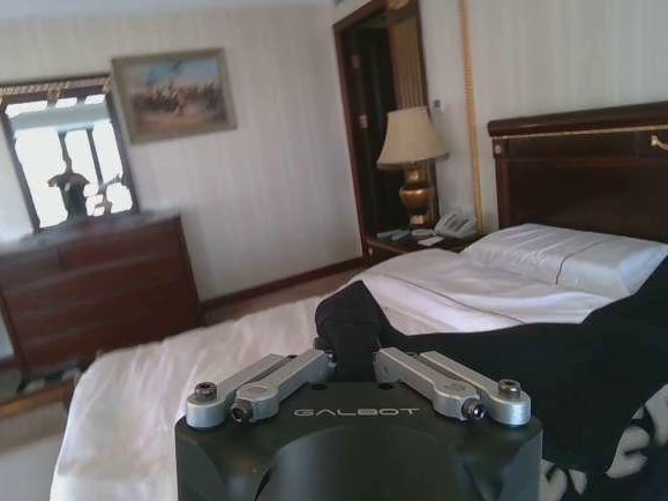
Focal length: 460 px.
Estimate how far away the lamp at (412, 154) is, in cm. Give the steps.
True size ≈ 56.6 cm
Edge pixels: (402, 202), (424, 107)
Size in the image = √((424 - 402)² + (202 - 107)²) = 98 px
Distance = focal length · true size / size in the image = 460 · 56.6 / 98 = 265.7 cm
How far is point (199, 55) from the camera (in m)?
3.323
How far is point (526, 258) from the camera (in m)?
1.861
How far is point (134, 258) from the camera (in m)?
2.924
